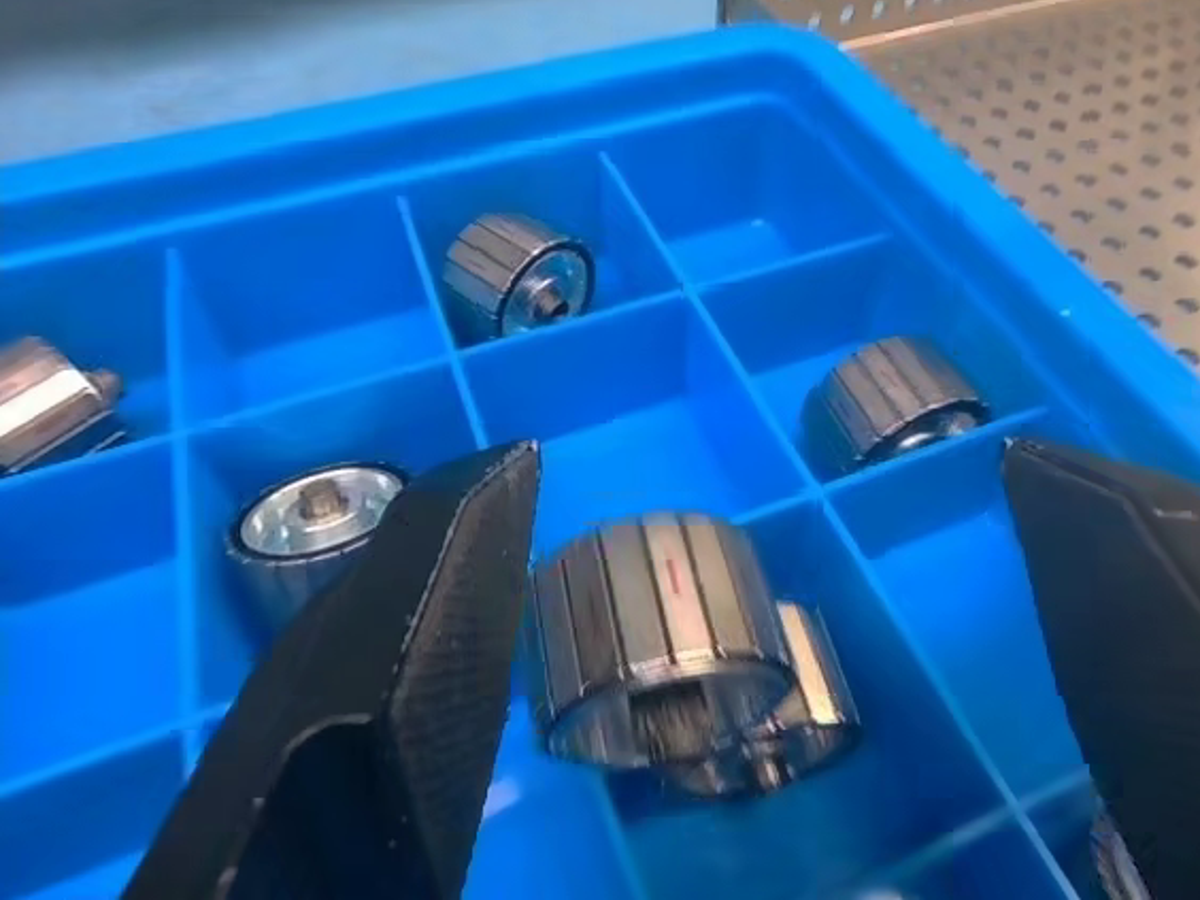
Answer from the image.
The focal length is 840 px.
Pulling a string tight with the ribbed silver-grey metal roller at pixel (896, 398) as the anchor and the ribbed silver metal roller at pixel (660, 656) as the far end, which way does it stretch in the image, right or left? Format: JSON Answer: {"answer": "left"}
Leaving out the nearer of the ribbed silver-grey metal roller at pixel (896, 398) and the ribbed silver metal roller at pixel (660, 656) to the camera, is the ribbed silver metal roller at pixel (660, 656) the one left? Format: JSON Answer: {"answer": "no"}
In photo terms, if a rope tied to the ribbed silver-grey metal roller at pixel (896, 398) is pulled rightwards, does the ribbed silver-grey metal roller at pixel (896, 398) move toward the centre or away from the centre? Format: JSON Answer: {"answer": "away from the centre"}
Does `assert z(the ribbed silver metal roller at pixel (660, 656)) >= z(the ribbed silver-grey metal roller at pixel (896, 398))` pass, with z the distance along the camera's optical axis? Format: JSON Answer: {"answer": "no"}
